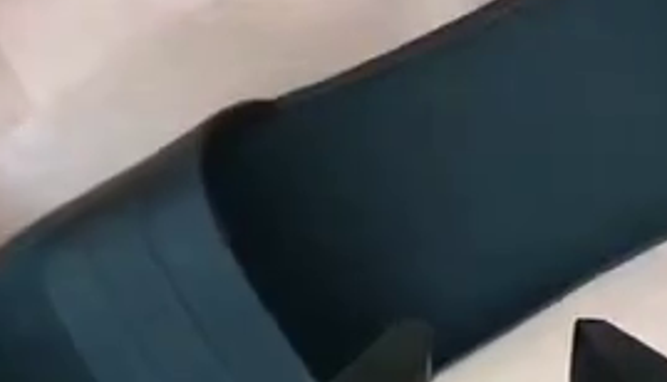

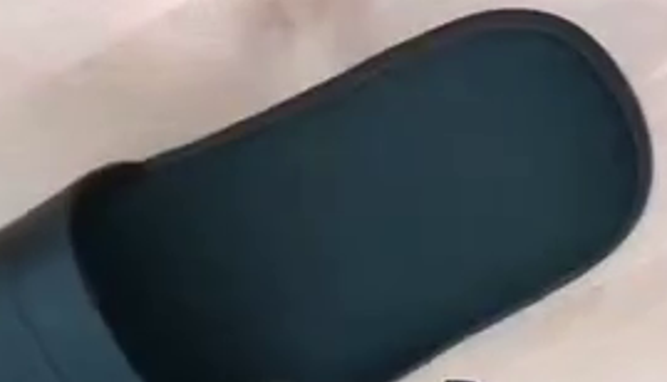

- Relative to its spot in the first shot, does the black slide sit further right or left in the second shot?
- Left.
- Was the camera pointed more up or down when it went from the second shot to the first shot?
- Down.
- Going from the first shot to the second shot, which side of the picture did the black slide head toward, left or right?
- Left.
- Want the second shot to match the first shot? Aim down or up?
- Down.
